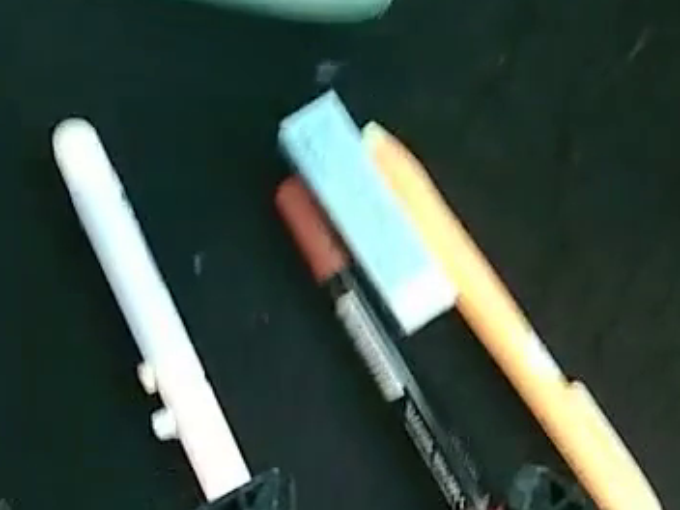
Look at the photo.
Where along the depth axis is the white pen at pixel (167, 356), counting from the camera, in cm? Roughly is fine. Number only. 24
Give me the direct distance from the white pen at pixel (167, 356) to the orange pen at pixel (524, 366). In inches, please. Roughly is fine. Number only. 4
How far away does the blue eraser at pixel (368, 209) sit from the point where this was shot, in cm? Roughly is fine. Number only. 24
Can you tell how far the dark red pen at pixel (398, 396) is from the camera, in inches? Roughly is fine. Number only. 10
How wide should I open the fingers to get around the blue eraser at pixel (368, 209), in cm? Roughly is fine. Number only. 2
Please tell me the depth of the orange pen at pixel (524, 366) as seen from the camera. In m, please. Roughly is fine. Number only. 0.25
